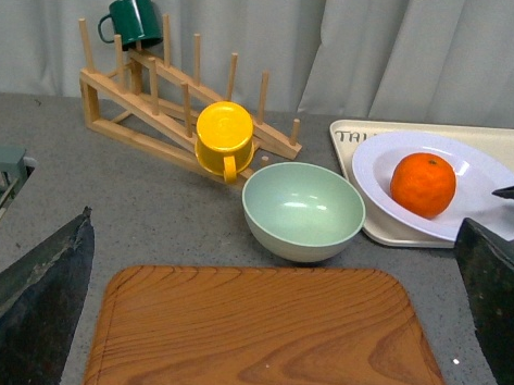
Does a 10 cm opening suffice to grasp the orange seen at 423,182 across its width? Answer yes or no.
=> yes
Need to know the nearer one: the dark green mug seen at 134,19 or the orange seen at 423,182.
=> the orange
